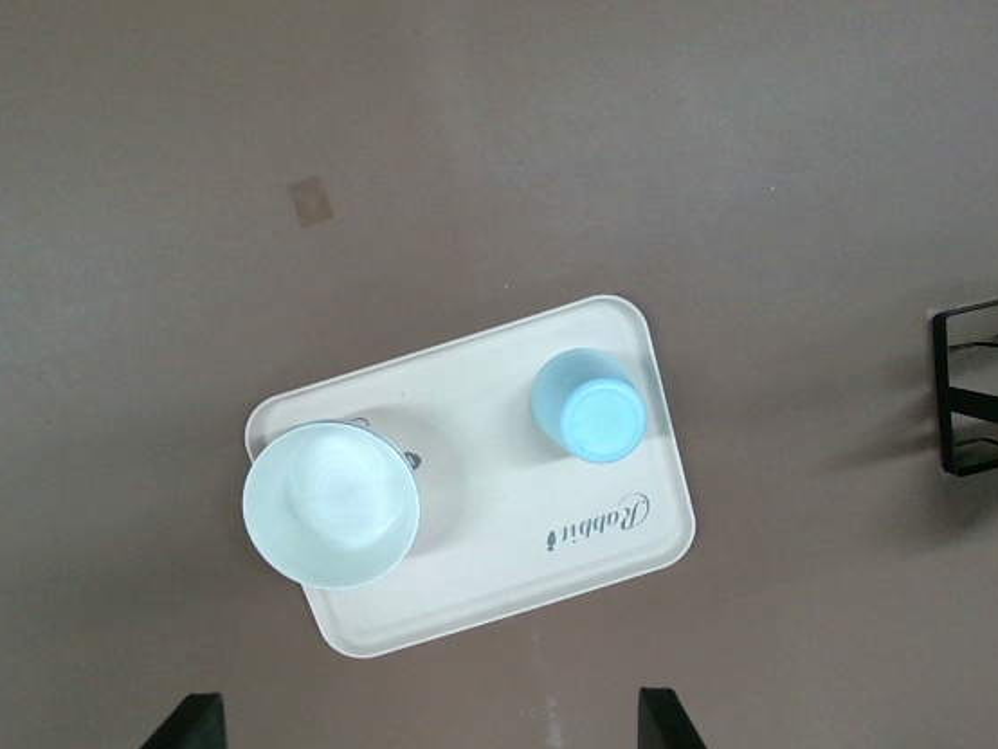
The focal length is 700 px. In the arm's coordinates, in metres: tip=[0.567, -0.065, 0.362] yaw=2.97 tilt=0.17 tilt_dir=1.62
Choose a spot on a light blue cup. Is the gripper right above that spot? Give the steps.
Light blue cup: at (588, 406)
Spot straight below the gripper: (446, 402)
Gap right in the image ≈ 0.088 m
Gap up in the image ≈ 0.012 m
Image right, in the arm's axes = (cos(yaw), sin(yaw)) = (cos(2.97), sin(2.97)) = (-0.985, 0.171)
Image up, in the arm's axes = (-sin(yaw), cos(yaw)) = (-0.171, -0.985)
Move = gap right * image right + gap up * image up = 0.088 * (-0.985, 0.171) + 0.012 * (-0.171, -0.985) = (-0.089, 0.003) m
Target = tip + move = (0.567, -0.065) + (-0.089, 0.003) = (0.478, -0.062) m
Distance to move = sqrt((-0.089)^2 + 0.003^2) = 0.089 m
Lined up (within 0.02 m)? 0.089 >= 0.02, so no
